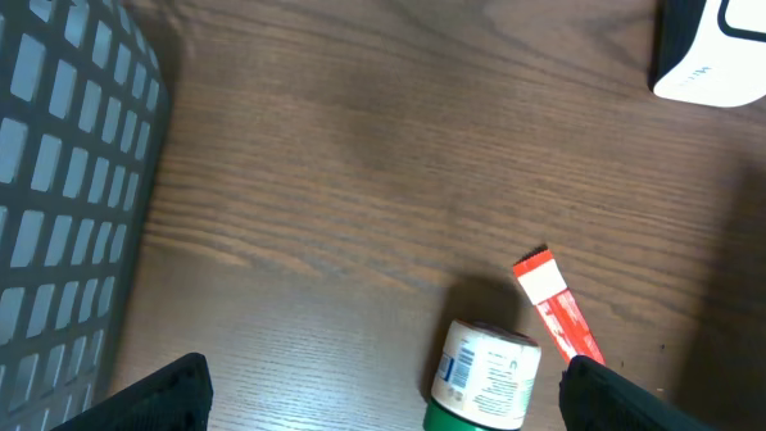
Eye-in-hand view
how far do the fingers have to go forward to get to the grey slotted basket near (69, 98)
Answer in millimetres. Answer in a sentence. The gripper's remaining advance to be level with the grey slotted basket near (69, 98) is 140 mm.
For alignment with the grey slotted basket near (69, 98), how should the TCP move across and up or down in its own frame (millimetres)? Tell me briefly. It's 153 mm to the left and 42 mm up.
